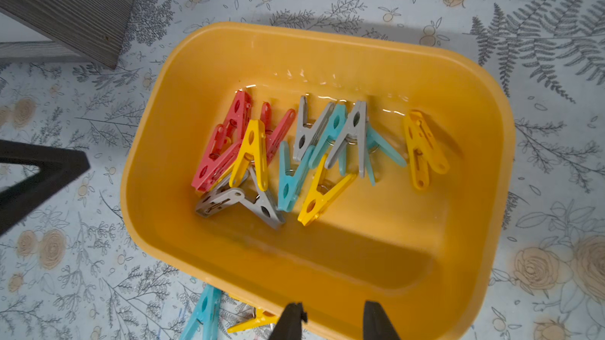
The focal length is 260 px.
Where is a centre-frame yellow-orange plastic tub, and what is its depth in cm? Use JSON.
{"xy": [400, 246], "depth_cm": 19.7}
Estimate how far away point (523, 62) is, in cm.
20.2
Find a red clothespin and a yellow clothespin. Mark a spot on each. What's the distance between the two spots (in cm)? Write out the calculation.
Red clothespin: pixel (220, 156), depth ≈ 22.5 cm
Yellow clothespin: pixel (423, 148), depth ≈ 18.7 cm
Difference in the image plane ≈ 16.5 cm
Depth difference = 22.5 - 18.7 = 3.8 cm
Straight-line distance = √(difference in the image plane² + depth difference²) = √(16.5² + 3.8²) = 16.9 cm
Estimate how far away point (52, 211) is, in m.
0.288
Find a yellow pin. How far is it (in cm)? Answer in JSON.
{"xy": [253, 149], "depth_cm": 21.2}
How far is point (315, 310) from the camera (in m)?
0.147
